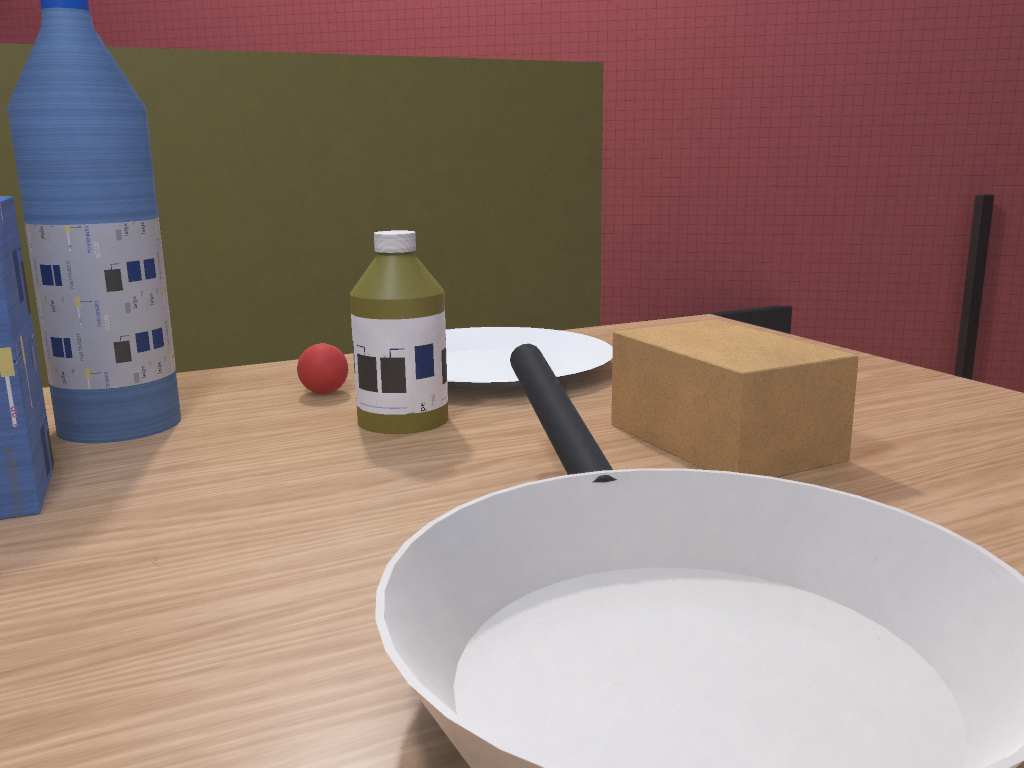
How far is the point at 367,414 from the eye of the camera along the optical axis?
657 mm

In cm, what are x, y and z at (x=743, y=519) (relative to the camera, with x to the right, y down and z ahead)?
(11.2, 6.5, 43.0)

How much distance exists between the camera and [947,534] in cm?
36.9

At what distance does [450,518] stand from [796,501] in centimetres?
16.4

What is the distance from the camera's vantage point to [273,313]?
1144 mm

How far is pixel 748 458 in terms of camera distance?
54.2cm

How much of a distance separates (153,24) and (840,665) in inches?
146.54

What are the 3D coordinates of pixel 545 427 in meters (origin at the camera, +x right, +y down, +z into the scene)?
(0.019, 0.025, 0.508)

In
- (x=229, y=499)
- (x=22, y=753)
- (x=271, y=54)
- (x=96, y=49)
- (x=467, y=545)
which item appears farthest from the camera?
(x=271, y=54)

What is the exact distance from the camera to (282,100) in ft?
3.578

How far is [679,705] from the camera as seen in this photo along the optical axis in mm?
325

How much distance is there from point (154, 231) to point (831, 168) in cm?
284.5

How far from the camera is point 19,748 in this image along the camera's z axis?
0.313 meters

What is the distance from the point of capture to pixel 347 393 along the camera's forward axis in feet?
2.502

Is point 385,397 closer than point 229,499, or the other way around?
point 229,499

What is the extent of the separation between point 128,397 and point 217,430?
0.066m

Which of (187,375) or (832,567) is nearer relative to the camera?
(832,567)
